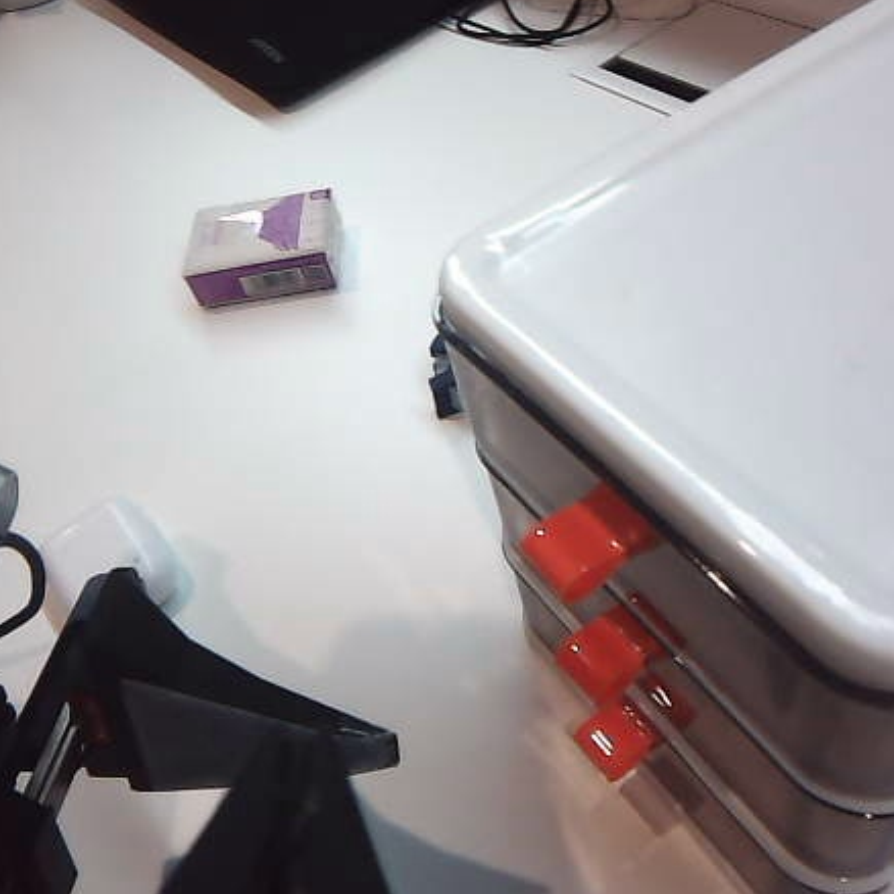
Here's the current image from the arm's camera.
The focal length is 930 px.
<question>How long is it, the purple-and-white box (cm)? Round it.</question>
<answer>Approximately 8 centimeters</answer>
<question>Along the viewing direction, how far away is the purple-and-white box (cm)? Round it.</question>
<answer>Approximately 46 centimeters</answer>
